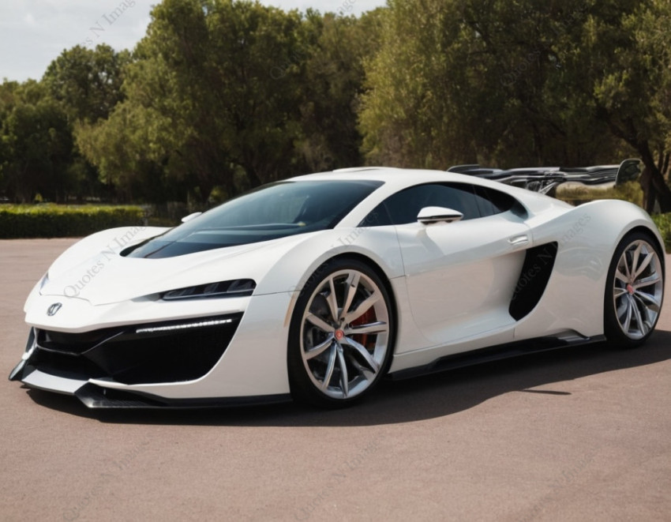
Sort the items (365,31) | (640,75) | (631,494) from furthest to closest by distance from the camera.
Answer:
(365,31), (640,75), (631,494)

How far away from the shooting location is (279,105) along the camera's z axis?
45.5 meters

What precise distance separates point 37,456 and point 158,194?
58563 mm

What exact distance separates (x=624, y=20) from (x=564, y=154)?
5866 millimetres

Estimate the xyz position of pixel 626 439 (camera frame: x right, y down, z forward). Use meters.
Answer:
(1.43, 0.88, 4.21)

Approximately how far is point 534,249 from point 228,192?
43.2 m

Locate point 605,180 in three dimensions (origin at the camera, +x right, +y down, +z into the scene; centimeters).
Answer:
(233, -69, 738)

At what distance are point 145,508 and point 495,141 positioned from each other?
1162 inches

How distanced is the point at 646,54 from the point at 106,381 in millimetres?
25487

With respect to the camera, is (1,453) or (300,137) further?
(300,137)

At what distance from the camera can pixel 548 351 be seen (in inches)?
266

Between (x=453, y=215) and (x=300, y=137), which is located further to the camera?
(x=300, y=137)

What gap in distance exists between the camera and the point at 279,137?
44.7 meters

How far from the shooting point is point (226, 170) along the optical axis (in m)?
47.1

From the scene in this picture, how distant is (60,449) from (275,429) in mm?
1055

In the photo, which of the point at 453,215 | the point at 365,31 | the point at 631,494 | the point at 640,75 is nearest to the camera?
the point at 631,494

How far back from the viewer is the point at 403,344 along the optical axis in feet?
16.8

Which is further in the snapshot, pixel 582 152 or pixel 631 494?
pixel 582 152

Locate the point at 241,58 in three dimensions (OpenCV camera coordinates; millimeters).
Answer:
(-4830, -10387, 43875)

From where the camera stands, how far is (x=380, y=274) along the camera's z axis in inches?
198

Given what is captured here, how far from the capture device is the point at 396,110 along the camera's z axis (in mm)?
30516

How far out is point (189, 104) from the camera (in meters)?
42.8

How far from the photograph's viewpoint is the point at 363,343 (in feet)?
16.5
